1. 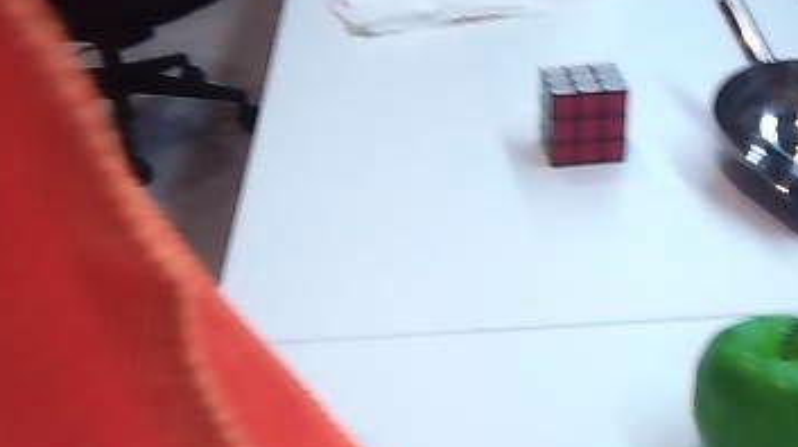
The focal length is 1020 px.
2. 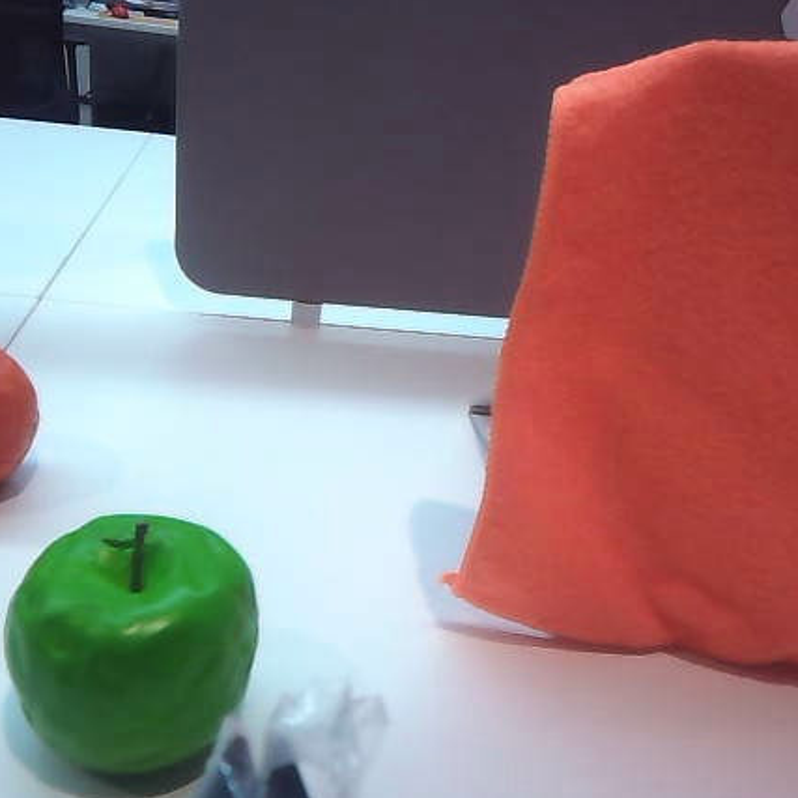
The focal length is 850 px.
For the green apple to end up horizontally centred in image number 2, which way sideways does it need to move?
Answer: Right.
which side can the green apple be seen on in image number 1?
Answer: Right.
